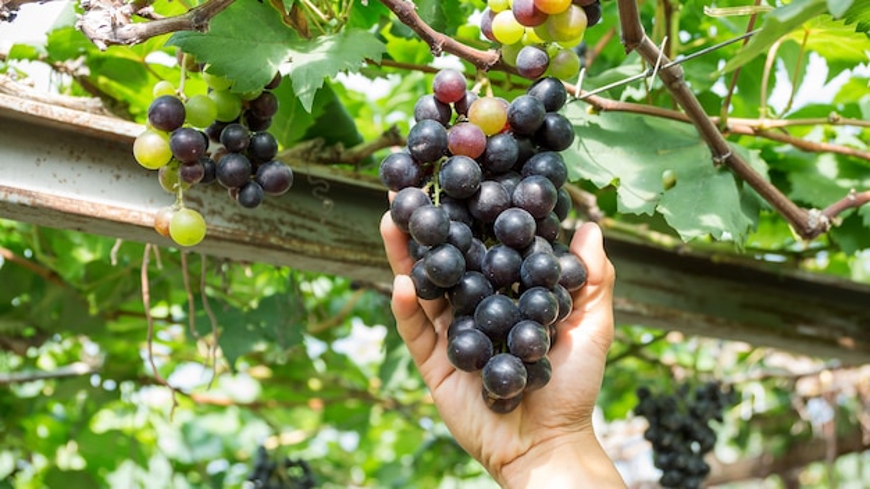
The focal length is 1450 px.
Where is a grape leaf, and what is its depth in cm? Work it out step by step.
Position in the image: (648, 167)
Opposite edges: (566, 114), (755, 221)
Apparent size = sqrt((755 - 566)^2 + (221 - 114)^2) = 217 px
Actual size: about 12.5 cm
Distance = focal length * actual size / apparent size = 1450 * 12.5 / 217 = 83.5 cm
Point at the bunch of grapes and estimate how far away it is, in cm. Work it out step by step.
Position in the image: (491, 225)
Opposite edges: (460, 72), (513, 409)
Apparent size = sqrt((513 - 460)^2 + (409 - 72)^2) = 341 px
Actual size: about 15.8 cm
Distance = focal length * actual size / apparent size = 1450 * 15.8 / 341 = 67.2 cm
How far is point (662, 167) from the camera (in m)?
0.843
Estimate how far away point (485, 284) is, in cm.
67.1
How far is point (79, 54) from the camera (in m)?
0.876
